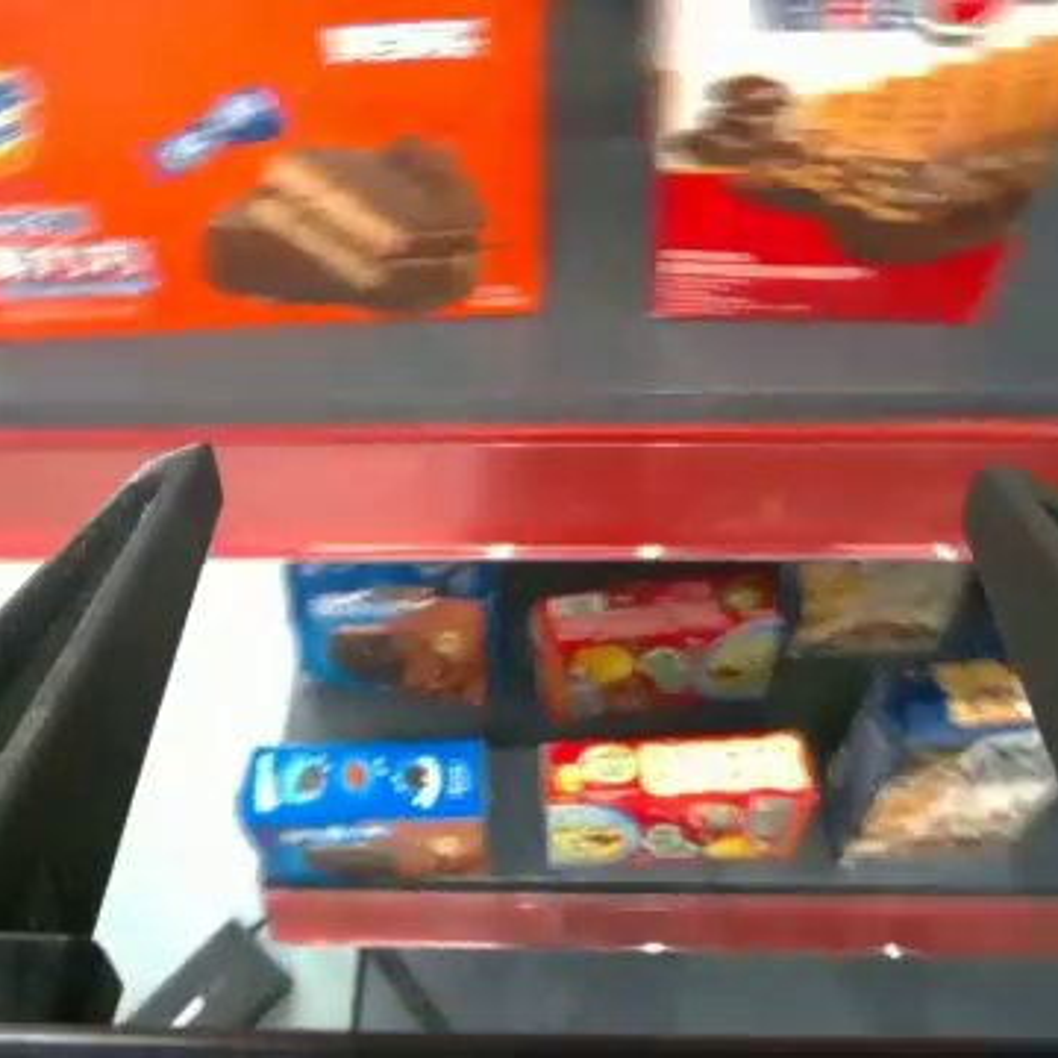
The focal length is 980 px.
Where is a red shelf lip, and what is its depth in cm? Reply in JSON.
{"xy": [680, 489], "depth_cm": 25.6}
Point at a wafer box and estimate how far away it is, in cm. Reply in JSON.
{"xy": [862, 116], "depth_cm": 22.6}
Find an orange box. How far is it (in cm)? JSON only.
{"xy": [177, 163], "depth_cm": 23.5}
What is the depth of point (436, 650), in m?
0.567
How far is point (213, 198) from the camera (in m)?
0.243
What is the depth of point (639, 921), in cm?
53.4
